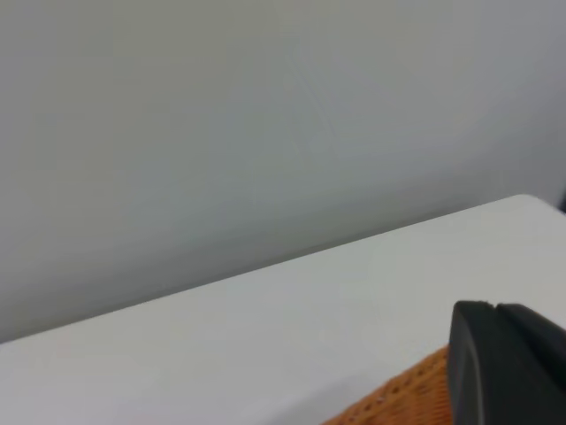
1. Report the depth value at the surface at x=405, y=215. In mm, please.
916 mm
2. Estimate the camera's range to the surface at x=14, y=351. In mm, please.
609 mm
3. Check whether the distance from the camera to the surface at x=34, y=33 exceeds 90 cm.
No
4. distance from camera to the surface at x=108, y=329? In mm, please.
645 mm
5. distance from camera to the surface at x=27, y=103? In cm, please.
51.9 cm
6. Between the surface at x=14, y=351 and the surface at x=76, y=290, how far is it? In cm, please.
11.1 cm
